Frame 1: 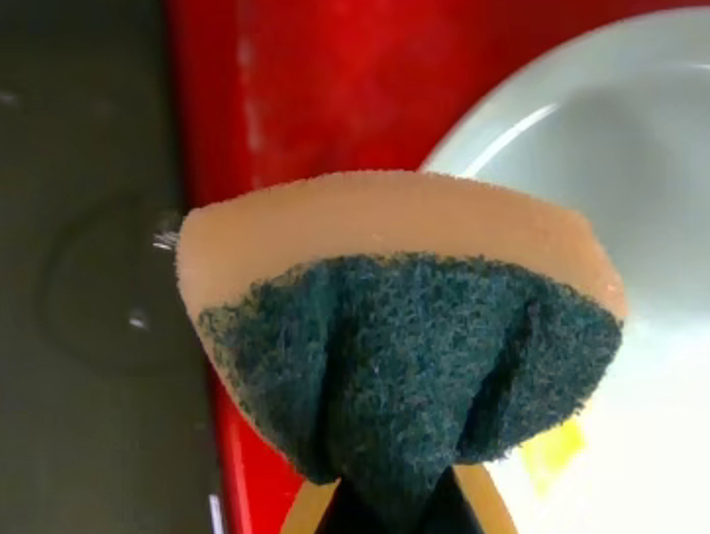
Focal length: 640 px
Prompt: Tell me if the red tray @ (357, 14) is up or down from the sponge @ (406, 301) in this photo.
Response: Up.

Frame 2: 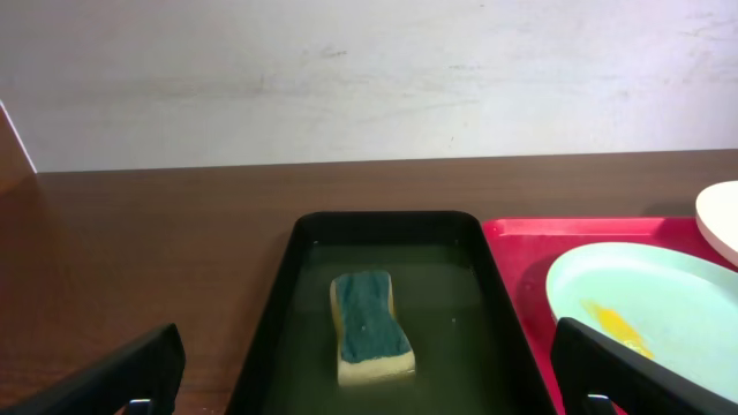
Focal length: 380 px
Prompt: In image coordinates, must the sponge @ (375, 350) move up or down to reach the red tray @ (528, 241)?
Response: Up.

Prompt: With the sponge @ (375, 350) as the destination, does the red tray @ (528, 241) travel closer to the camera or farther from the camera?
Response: Closer.

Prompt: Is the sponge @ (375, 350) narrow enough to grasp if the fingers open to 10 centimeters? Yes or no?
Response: Yes.

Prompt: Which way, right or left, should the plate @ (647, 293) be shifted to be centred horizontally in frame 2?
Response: Left.

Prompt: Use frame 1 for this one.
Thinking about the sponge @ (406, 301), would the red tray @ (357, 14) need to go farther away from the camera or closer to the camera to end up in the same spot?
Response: Closer.

